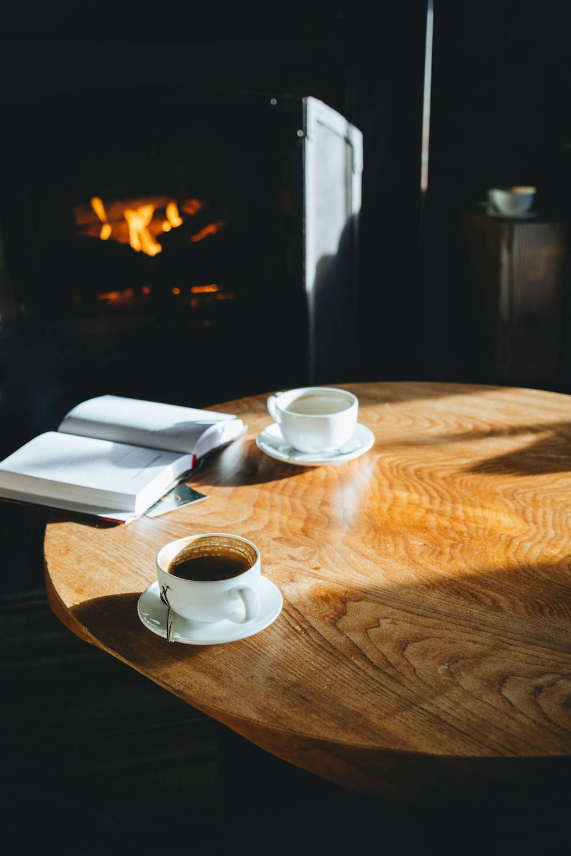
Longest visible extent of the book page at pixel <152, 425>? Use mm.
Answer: about 231 millimeters
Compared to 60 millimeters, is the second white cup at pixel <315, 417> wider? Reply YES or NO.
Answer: YES
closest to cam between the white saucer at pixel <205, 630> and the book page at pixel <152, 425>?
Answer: the white saucer
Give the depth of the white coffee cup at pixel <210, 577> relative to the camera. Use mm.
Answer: about 1112 millimeters
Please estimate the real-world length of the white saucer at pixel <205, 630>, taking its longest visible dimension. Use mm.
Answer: about 129 millimeters
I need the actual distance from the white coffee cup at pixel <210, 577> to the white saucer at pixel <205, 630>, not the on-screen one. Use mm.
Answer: about 50 millimeters
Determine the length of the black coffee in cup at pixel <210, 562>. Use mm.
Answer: about 84 millimeters
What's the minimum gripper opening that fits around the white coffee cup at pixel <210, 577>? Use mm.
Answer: about 97 millimeters
